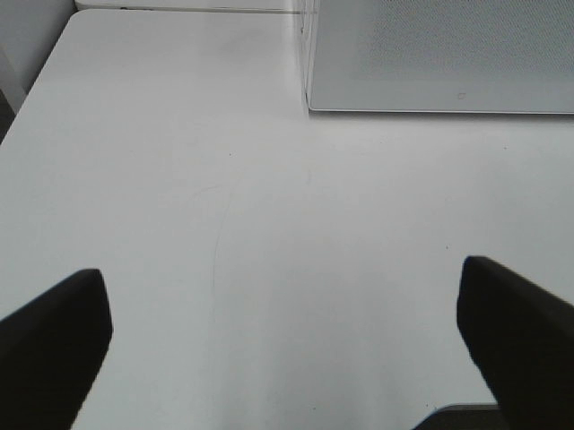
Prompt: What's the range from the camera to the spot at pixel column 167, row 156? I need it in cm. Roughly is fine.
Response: I'd estimate 49 cm.

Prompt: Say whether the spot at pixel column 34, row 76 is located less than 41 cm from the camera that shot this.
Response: nope

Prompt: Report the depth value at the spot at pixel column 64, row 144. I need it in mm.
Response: Roughly 496 mm.

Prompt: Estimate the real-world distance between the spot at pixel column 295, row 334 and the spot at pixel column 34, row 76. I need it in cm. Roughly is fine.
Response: roughly 49 cm

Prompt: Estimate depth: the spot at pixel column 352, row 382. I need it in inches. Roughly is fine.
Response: 13 in.

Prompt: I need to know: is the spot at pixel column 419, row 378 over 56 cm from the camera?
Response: nope

